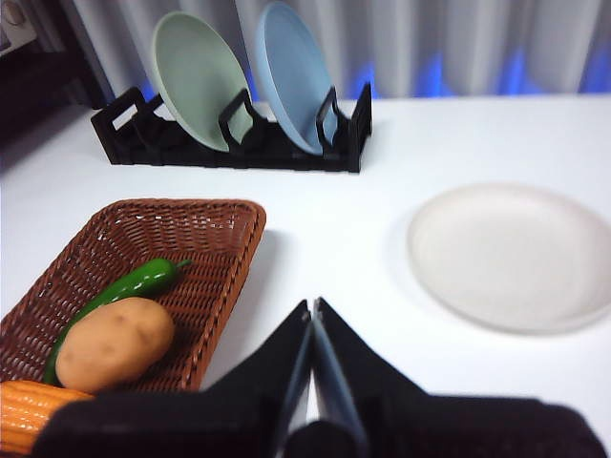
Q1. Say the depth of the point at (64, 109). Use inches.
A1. Roughly 35.9 in from the viewpoint.

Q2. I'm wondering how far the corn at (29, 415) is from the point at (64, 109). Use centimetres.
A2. The distance is about 80.4 cm.

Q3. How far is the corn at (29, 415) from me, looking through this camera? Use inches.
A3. Estimated at 11.3 in.

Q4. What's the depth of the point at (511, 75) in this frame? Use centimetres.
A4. That's 73.0 cm.

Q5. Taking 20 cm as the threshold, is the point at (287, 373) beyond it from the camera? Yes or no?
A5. No

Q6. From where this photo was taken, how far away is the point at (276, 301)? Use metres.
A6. Depth: 0.438 m.

